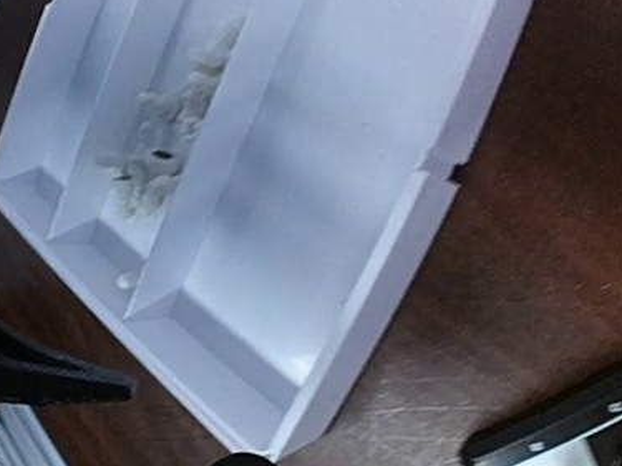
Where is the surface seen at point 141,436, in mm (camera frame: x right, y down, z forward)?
(-96, 121, 305)

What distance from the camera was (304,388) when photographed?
20.5cm

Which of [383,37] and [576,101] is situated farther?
[383,37]

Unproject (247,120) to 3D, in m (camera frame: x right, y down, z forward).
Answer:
(-0.030, -0.054, 0.265)

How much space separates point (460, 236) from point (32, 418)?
33.0 cm

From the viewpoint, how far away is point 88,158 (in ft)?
0.968

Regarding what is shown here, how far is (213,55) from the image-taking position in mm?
269

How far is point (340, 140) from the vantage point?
0.243 meters

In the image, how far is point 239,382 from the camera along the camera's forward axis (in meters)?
0.260

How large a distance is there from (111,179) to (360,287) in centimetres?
18.0

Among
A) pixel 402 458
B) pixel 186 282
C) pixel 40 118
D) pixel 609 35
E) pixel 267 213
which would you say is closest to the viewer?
pixel 609 35

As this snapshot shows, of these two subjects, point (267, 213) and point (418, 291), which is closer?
point (418, 291)

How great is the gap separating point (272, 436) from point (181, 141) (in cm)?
15.4

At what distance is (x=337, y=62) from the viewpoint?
0.244 m

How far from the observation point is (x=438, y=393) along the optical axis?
22.0cm

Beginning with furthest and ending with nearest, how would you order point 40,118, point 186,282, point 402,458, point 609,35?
point 40,118 → point 186,282 → point 402,458 → point 609,35

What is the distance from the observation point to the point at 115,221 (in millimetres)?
312

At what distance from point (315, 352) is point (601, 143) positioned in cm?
14.7

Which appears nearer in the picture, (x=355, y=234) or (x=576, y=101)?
(x=576, y=101)

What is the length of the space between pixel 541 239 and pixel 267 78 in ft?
0.473

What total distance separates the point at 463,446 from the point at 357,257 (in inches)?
3.58

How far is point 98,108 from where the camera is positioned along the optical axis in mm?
286

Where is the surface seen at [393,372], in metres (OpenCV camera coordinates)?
(0.035, 0.058, 0.230)
